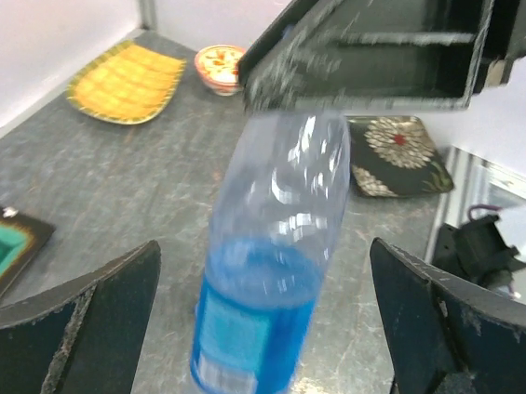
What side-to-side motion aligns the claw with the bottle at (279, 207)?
right by 0.6 cm

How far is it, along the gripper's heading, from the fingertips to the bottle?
1.1 cm

